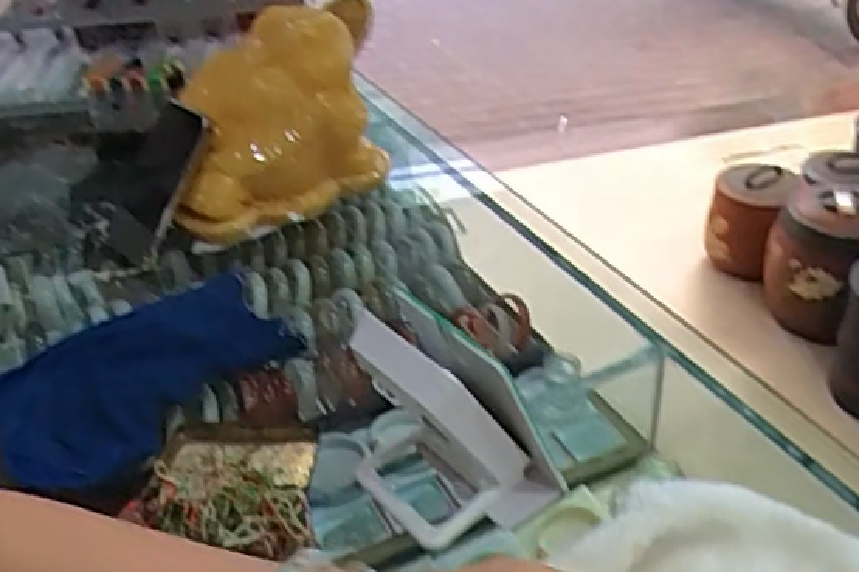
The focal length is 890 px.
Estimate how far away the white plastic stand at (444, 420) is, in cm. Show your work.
Edges: (393, 288), (516, 525)
Physical size ≈ 18.0 cm
Size in pixels = √((516 - 393)² + (525 - 288)²) = 267 px
Depth = focal length × physical size / size in pixels = 890 × 18.0 / 267 = 60.0 cm
